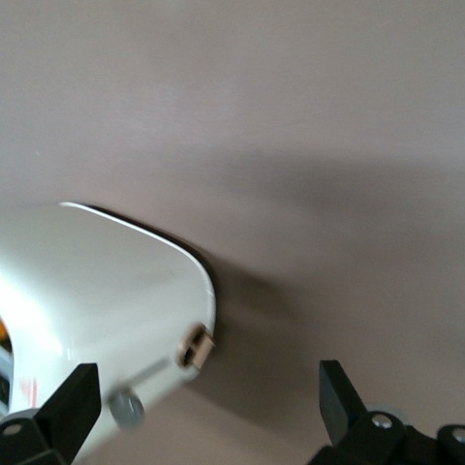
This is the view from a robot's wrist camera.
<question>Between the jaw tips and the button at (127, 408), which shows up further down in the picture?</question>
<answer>the button at (127, 408)</answer>
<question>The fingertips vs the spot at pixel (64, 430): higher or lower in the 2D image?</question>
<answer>higher</answer>
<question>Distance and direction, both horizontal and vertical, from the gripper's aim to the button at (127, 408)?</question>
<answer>left: 5.8 cm and down: 6.3 cm</answer>
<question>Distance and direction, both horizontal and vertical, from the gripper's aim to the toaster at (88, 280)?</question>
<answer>left: 9.1 cm and up: 0.9 cm</answer>
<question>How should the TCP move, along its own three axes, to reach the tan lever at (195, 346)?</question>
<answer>left: 2.6 cm, down: 6.1 cm and forward: 15.0 cm</answer>
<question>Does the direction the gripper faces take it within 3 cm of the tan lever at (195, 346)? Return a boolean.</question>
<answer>false</answer>
